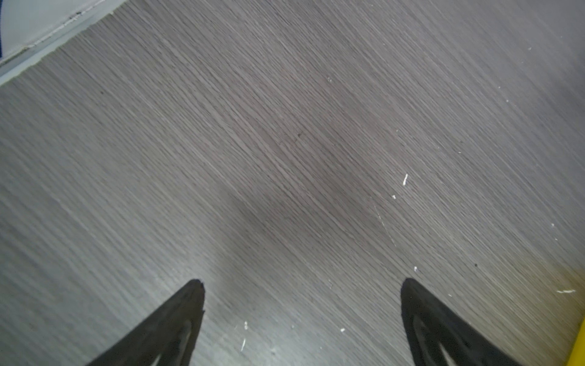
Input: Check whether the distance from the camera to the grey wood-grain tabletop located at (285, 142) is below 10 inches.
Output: yes
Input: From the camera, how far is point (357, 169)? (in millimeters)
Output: 164 millimeters
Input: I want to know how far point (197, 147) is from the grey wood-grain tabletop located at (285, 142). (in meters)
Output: 0.063 meters
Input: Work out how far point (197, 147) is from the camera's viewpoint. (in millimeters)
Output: 144 millimeters
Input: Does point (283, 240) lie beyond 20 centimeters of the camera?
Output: no
